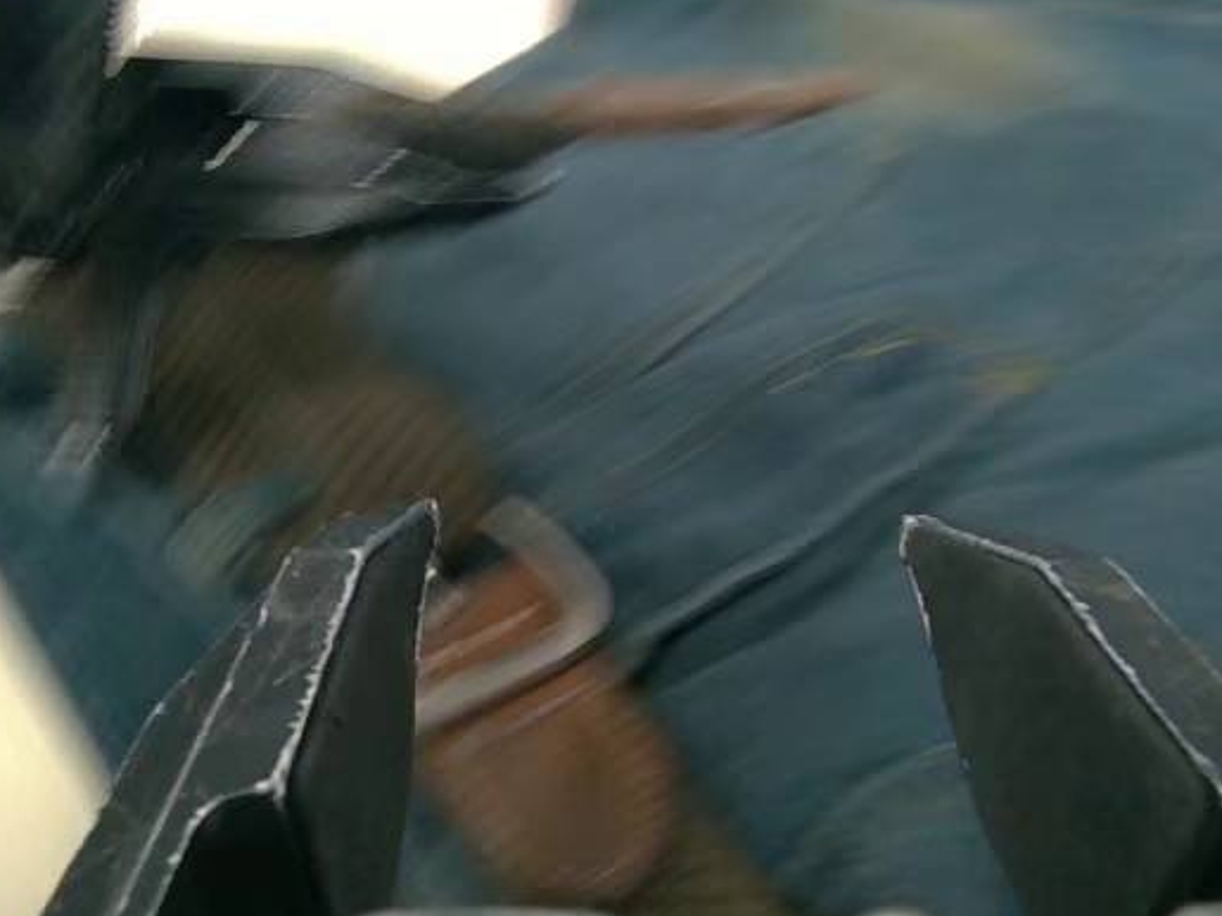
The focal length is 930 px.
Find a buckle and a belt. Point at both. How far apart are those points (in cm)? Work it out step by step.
Buckle: pixel (527, 537), depth ≈ 17.4 cm
Belt: pixel (549, 765), depth ≈ 14.3 cm
Offset across the image ≈ 3.2 cm
Depth offset = 17.4 - 14.3 = 3.1 cm
Total distance = sqrt(offset across the image^2 + depth offset^2) = sqrt(3.2^2 + 3.1^2) = 4.5 cm
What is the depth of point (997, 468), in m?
0.199
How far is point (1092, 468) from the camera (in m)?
0.200
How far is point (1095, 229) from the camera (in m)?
0.256
